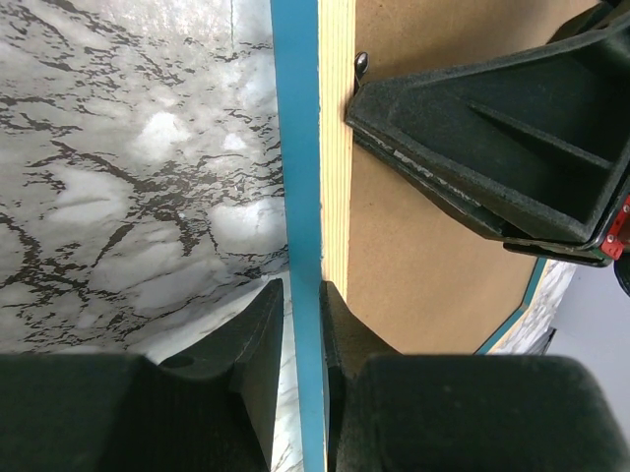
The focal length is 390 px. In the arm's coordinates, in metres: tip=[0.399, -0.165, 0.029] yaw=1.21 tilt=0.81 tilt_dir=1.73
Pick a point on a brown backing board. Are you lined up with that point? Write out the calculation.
Brown backing board: pixel (434, 287)
Going straight down, the gripper lands at: (277, 273)
Gap right in the picture ~ 0.118 m
Gap up in the picture ~ -0.061 m
Picture right, in the arm's axes = (cos(yaw), sin(yaw)) = (cos(1.21), sin(1.21)) = (0.353, 0.936)
Picture up, in the arm's axes = (-sin(yaw), cos(yaw)) = (-0.936, 0.353)
Move = gap right * picture right + gap up * picture up = 0.118 * (0.353, 0.936) + (-0.061) * (-0.936, 0.353) = (0.099, 0.089) m
Goal = tip + move = (0.399, -0.165) + (0.099, 0.089) = (0.498, -0.076) m
Length of the move = sqrt(0.099**2 + 0.089**2) = 0.133 m
Lined up (within 0.02 m)? 0.133 >= 0.02, so no
